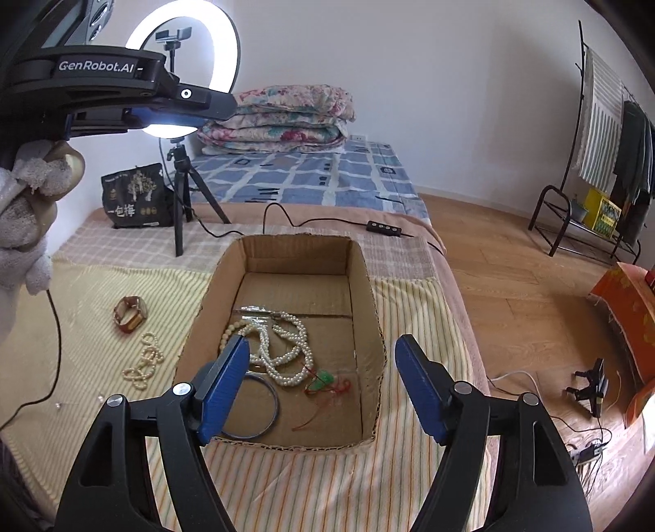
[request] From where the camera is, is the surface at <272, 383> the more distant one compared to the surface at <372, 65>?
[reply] no
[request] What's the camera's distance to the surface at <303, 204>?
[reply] Close to 55.6 centimetres.
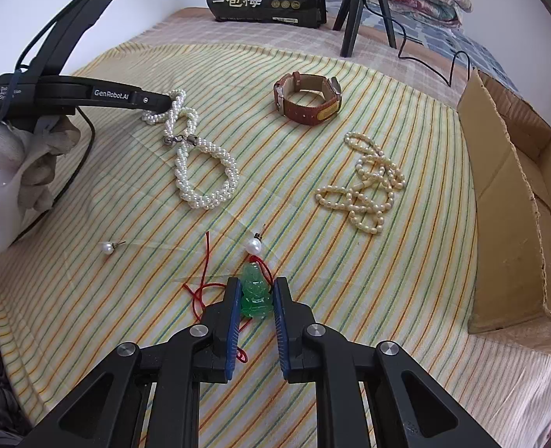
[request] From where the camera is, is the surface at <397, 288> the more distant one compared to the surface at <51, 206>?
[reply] no
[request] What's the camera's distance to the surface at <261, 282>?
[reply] Close to 11.8 centimetres.
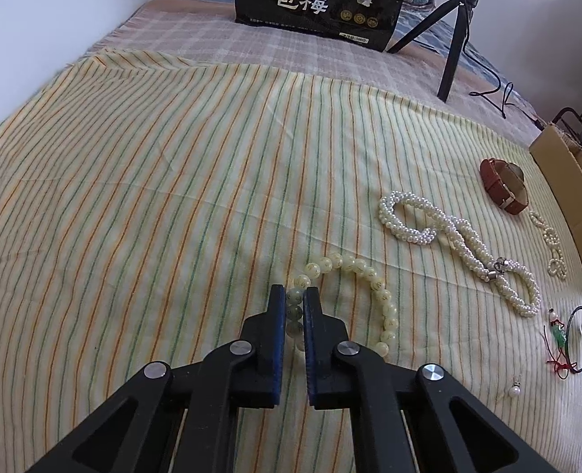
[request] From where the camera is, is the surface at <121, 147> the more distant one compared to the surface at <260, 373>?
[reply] yes
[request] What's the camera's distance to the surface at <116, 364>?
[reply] Close to 9.8 centimetres.
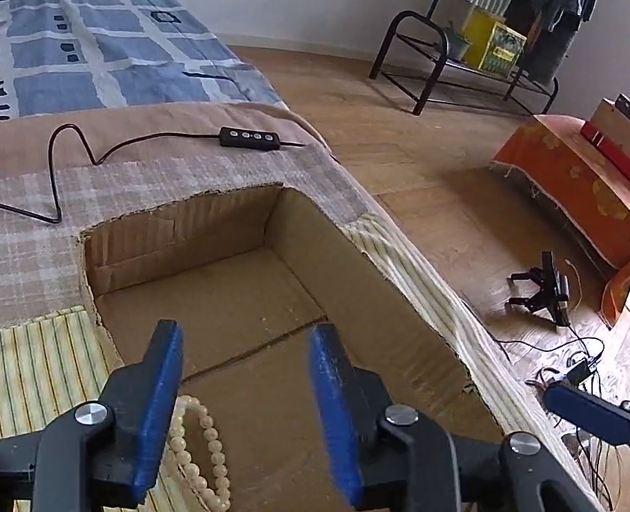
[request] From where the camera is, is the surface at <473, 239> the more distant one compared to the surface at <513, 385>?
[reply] yes
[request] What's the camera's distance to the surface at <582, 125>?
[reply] Close to 161.1 centimetres.
